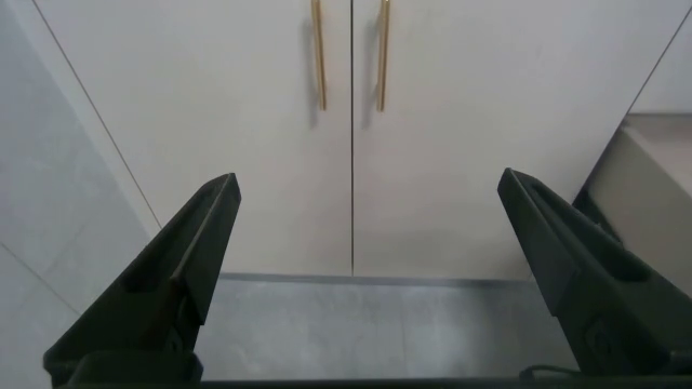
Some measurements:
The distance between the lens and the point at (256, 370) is 77 cm.
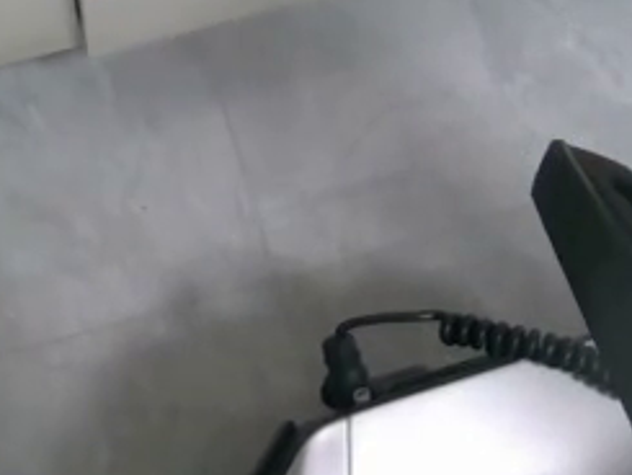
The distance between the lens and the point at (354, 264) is 79 cm.
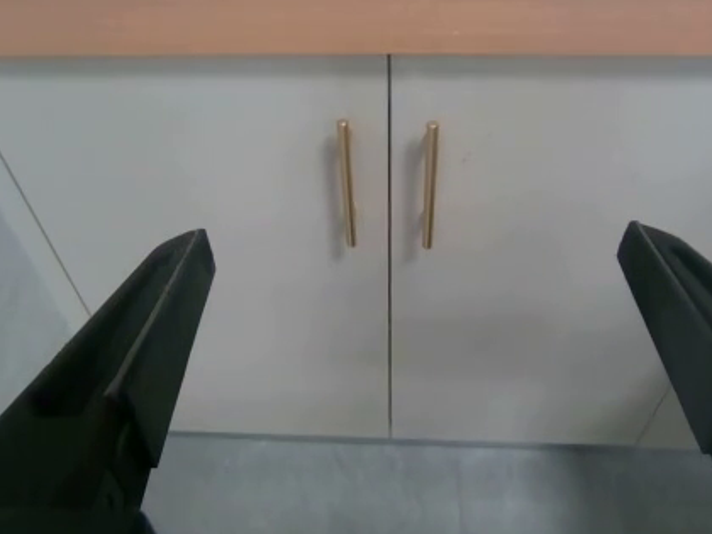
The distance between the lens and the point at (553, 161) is 52 cm.
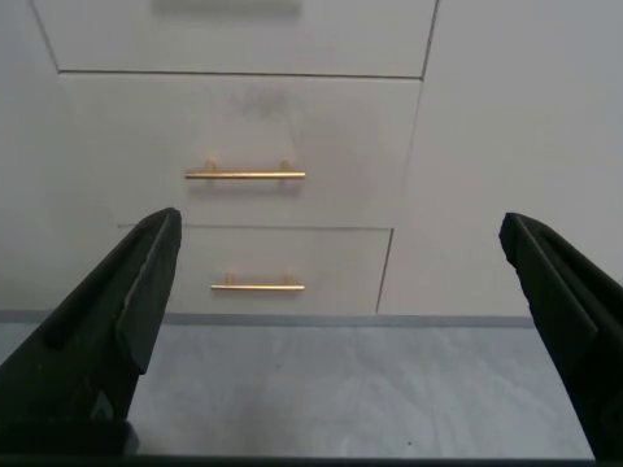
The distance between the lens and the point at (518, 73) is 46 cm.
